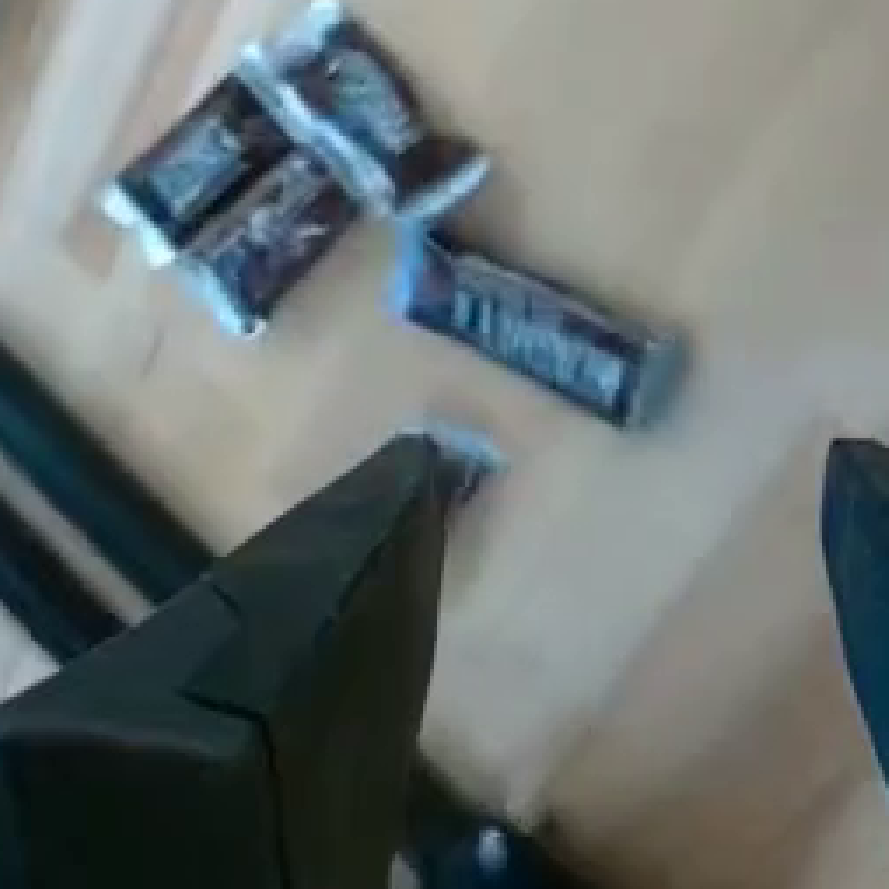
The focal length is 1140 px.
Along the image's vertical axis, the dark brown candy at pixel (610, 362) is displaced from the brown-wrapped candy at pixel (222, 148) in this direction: down.
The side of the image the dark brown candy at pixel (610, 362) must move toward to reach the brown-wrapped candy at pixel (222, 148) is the left.
